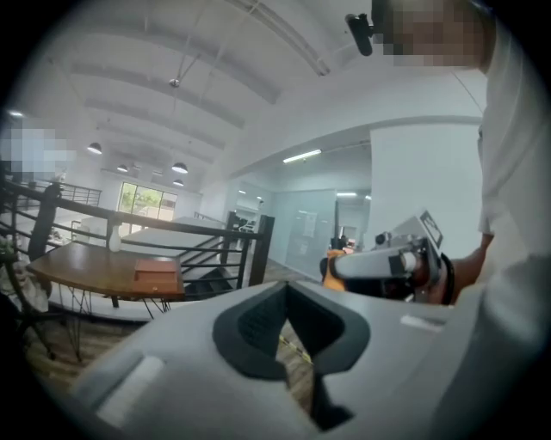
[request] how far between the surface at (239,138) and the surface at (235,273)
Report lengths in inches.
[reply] 141.2 inches
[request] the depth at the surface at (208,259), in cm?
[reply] 268.0 centimetres
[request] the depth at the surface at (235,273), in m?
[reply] 2.813 metres
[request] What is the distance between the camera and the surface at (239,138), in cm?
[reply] 324.5 centimetres
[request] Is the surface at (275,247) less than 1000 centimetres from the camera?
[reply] Yes
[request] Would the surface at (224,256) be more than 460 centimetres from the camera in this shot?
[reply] No
